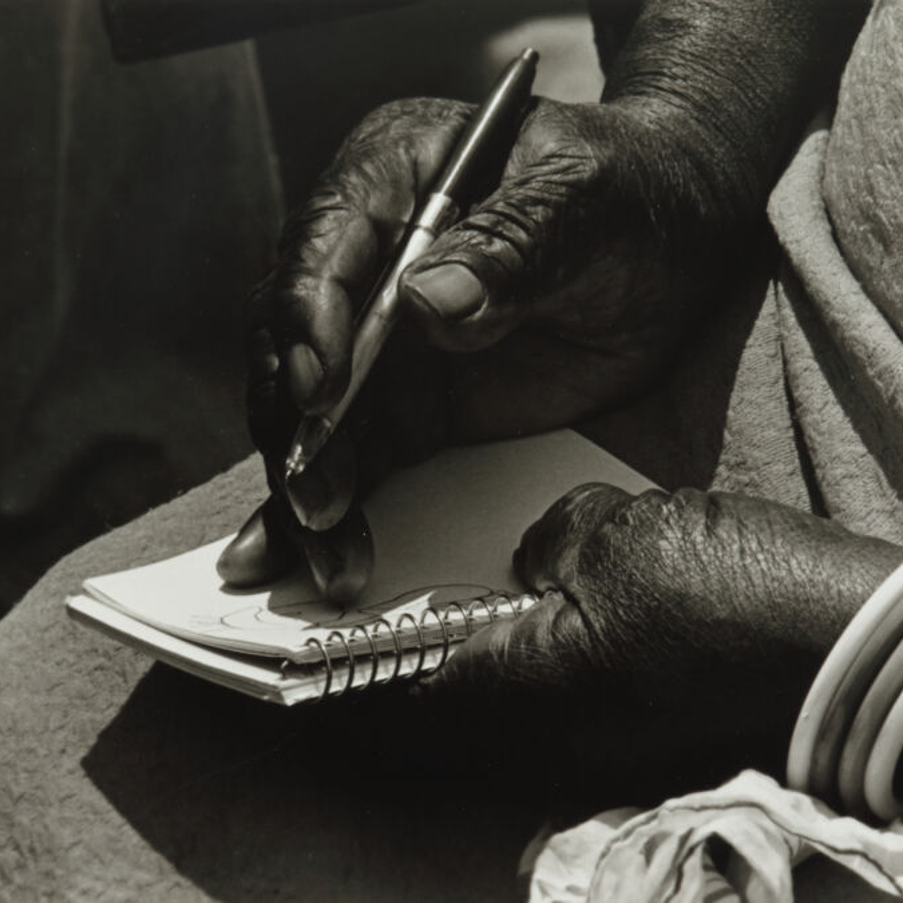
- the ballpoint pen at (419, 241) length estimate: 13.0 centimetres
- the spiral notebook actual length: 13.4 centimetres
- the ballpoint pen at (419, 241)/the bangle bracelet at (902, 653) farther from lens: the ballpoint pen
